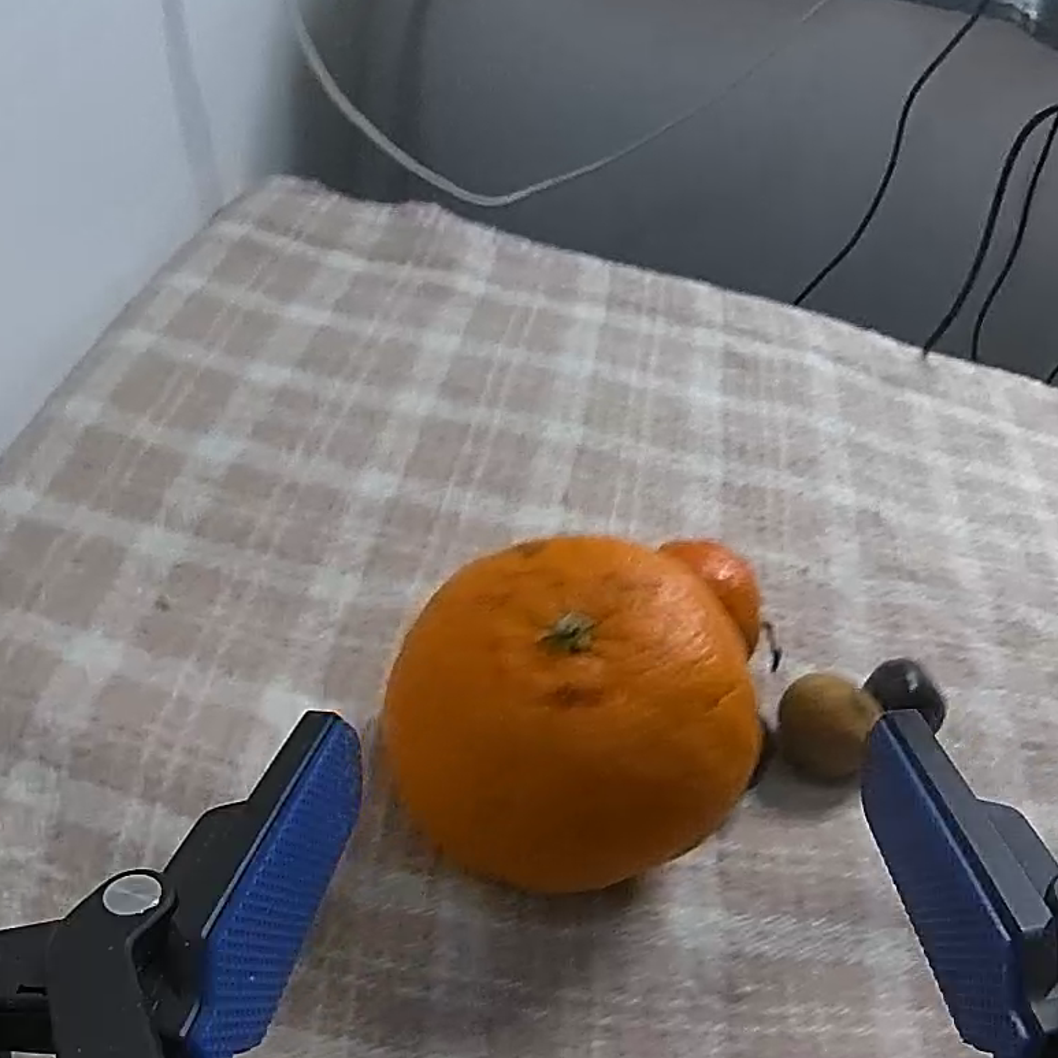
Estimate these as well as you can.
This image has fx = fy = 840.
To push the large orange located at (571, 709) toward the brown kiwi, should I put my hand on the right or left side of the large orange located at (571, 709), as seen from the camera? left
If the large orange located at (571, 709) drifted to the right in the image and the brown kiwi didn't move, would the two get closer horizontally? yes
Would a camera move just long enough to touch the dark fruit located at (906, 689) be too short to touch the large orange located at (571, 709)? no
